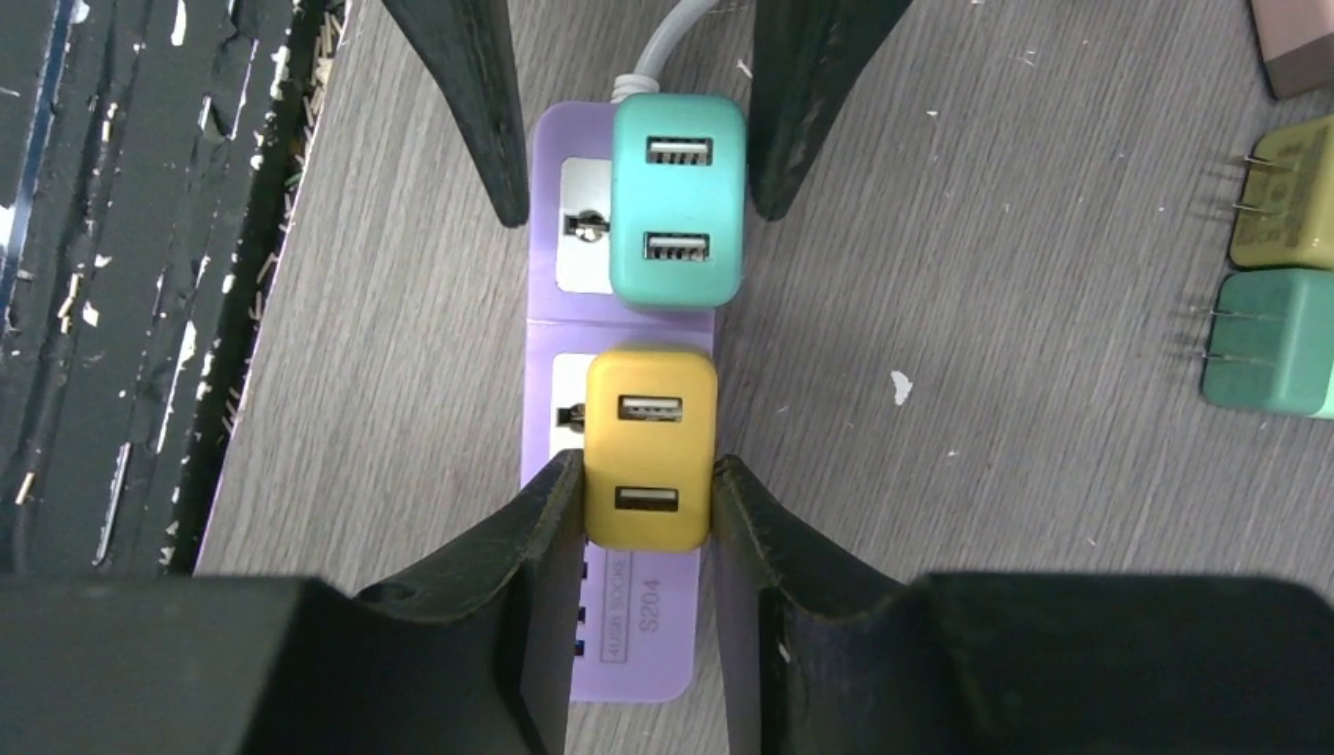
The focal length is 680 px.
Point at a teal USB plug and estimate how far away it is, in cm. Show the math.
Position in the image: (678, 132)
Opposite edges: (673, 307), (681, 95)
Apparent size = sqrt((681 - 673)^2 + (307 - 95)^2) = 212 px
Physical size: about 3.9 cm
Depth = focal length * physical size / apparent size = 680 * 3.9 / 212 = 12.5 cm
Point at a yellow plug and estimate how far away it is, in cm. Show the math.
Position in the image: (650, 405)
Opposite edges: (647, 549), (653, 348)
Apparent size = sqrt((653 - 647)^2 + (549 - 348)^2) = 201 px
Physical size: about 3.9 cm
Depth = focal length * physical size / apparent size = 680 * 3.9 / 201 = 13.2 cm
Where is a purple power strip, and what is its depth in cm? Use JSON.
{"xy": [641, 585], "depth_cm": 17.8}
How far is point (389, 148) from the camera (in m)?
0.198
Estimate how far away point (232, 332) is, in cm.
20.2
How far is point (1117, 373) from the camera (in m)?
0.212
